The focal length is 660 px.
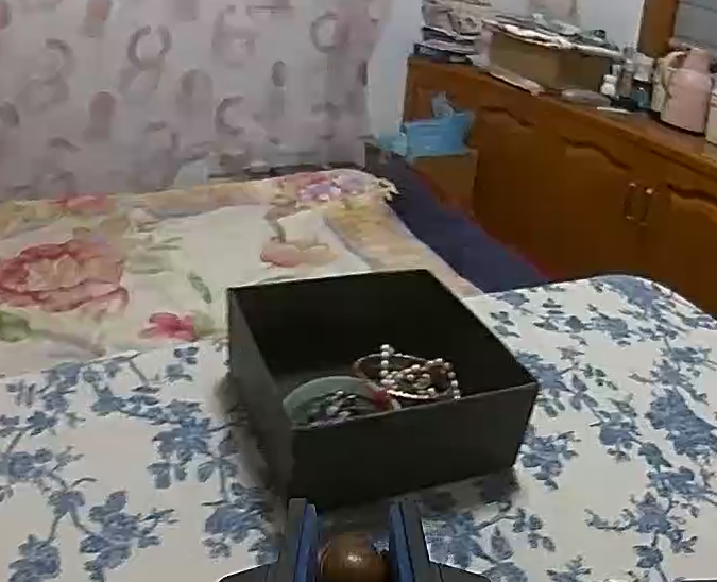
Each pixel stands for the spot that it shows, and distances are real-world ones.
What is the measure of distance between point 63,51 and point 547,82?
1.48m

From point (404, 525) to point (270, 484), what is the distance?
0.22 meters

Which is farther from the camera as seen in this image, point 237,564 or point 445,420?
point 445,420

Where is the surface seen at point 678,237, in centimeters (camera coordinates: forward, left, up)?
(148.0, -78.8, 14.7)

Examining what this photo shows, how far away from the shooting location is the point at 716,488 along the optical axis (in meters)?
0.33

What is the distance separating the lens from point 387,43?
2336 millimetres

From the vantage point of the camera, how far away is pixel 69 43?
1799 millimetres

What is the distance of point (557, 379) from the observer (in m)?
0.42

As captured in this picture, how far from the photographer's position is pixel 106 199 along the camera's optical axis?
4.508ft

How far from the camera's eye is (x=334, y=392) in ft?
1.15

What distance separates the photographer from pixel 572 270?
5.983 feet

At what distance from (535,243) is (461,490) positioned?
170.8 cm

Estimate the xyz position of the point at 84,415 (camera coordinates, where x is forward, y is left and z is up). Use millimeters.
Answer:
(341, 155, -68)

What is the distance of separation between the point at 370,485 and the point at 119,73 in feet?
6.46

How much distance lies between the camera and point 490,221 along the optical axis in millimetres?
2109

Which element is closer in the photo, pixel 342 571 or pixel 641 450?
pixel 342 571

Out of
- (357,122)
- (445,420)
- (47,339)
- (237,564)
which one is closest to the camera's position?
(237,564)

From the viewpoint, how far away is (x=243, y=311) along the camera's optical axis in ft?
1.21

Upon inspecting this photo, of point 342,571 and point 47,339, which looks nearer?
point 342,571

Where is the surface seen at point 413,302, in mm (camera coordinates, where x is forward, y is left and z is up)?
(412, -35, -7)

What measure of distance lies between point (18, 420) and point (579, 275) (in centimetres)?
169.0

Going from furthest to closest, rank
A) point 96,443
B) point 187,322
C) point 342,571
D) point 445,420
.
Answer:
point 187,322, point 96,443, point 445,420, point 342,571

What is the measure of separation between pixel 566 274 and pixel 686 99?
2.068 feet
